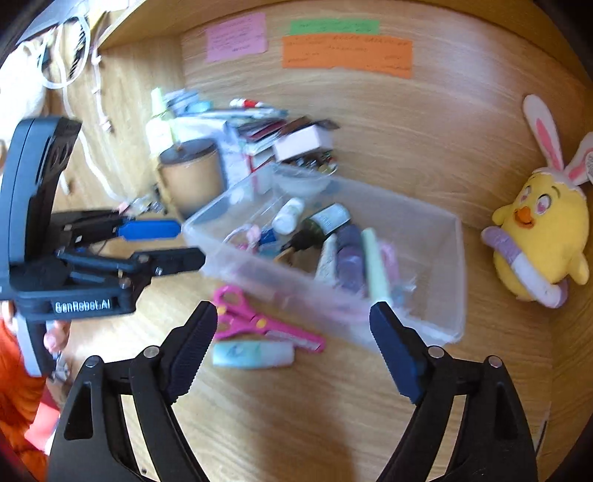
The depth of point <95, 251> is 29.6 cm.
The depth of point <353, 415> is 14.5 cm.
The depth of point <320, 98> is 31.4 cm.
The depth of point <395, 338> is 7.9 cm.
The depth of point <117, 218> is 15.0 cm.
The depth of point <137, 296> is 10.5 cm.
